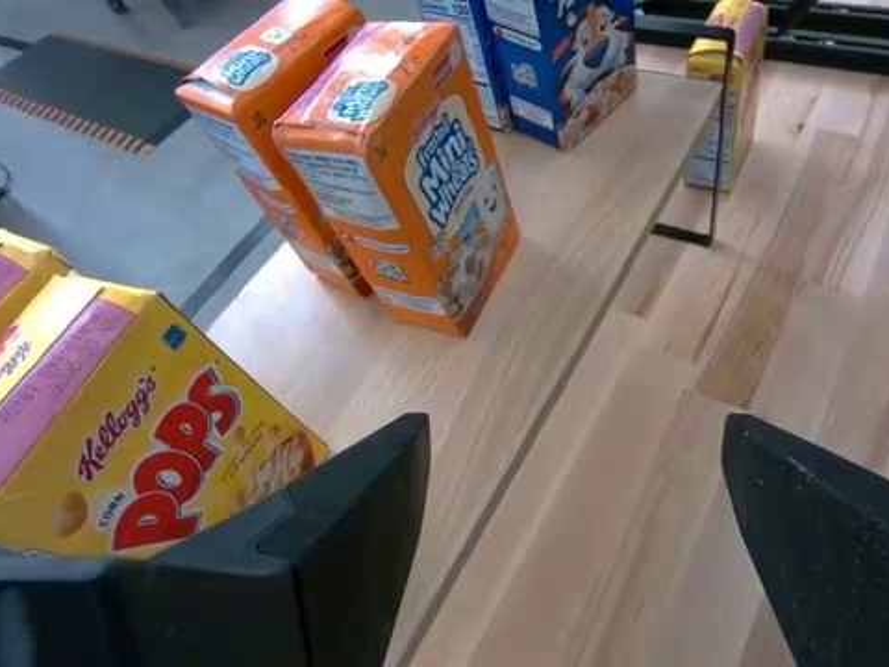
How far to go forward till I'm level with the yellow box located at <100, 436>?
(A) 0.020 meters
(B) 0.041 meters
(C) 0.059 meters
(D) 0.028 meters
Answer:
(C)
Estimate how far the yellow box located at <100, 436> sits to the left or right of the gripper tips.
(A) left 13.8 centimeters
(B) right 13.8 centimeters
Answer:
(A)
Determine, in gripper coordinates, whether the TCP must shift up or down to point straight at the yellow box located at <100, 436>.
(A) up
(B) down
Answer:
(B)
